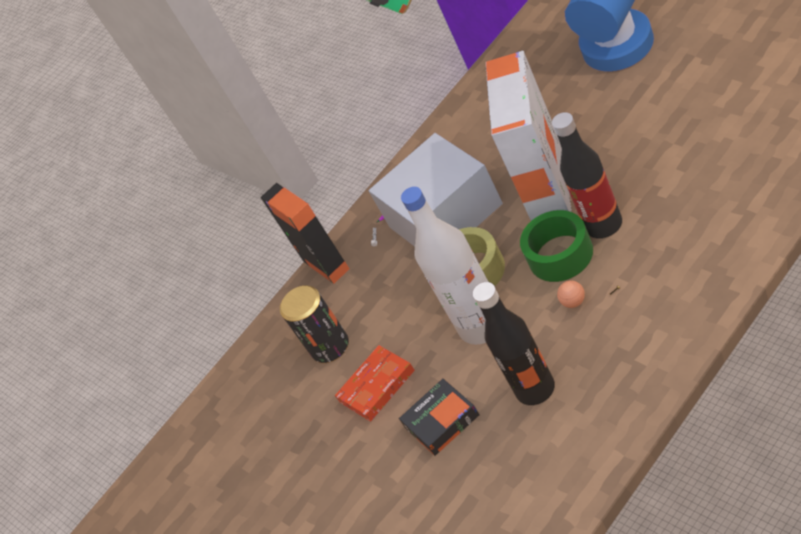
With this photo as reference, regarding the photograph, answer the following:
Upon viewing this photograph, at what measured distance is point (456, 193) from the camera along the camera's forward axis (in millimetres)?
2093

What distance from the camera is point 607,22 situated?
218.1 centimetres

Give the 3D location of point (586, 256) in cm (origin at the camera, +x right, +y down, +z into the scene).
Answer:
(27.8, -1.6, 201.2)

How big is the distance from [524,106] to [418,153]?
266mm

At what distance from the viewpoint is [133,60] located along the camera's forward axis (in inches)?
141.05

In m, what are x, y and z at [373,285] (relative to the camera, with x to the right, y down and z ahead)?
(-0.044, 0.030, 2.160)

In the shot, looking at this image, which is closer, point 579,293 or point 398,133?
point 579,293

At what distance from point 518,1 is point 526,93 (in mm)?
1418

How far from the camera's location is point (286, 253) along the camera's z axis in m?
3.538

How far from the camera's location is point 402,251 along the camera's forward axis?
7.163ft

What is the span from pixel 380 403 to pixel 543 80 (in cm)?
67.3

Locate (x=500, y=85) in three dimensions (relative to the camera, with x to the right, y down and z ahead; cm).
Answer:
(14.9, -27.0, 200.5)

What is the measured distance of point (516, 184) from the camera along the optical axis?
2.025 m

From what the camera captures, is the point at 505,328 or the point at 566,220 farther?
the point at 566,220

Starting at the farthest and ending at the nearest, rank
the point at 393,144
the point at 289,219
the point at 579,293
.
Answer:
the point at 393,144 → the point at 289,219 → the point at 579,293

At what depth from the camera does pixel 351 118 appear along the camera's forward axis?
12.404 feet

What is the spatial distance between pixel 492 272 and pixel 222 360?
47.1cm

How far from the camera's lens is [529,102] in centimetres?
196.3

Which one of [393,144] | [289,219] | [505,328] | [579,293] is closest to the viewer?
[505,328]

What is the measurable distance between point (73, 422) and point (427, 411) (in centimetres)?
175.7

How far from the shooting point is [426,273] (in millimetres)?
1896

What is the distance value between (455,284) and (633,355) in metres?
0.270
